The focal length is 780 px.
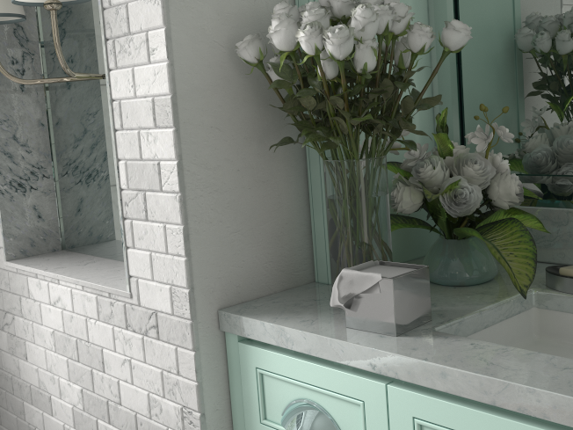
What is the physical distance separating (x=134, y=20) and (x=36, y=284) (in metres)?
0.90

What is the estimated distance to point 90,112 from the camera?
7.12 feet

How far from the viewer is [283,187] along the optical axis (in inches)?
70.0

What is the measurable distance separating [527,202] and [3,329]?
5.19ft

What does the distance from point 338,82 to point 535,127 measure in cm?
58

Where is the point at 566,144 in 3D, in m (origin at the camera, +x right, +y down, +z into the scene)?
(0.64, -0.16, 1.80)

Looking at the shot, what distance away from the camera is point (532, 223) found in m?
1.75

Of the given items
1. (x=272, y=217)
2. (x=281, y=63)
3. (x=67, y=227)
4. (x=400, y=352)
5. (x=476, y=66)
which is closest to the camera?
(x=400, y=352)

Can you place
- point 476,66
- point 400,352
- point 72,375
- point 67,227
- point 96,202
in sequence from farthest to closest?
1. point 67,227
2. point 96,202
3. point 72,375
4. point 476,66
5. point 400,352

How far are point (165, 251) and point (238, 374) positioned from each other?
0.30 meters

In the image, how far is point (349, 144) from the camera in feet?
5.04

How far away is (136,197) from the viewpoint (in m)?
1.71

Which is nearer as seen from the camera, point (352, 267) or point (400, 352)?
point (400, 352)

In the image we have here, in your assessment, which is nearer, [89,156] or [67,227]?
[89,156]

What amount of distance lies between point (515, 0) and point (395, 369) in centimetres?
99

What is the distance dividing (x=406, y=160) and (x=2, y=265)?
4.23 ft

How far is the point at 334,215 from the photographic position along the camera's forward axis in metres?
1.58

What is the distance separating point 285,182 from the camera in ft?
5.84

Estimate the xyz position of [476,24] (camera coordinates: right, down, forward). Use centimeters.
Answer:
(47, -47, 192)

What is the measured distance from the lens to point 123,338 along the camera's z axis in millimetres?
1845

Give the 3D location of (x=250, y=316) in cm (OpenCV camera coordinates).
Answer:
(-8, 21, 160)

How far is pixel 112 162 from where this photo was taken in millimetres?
2118
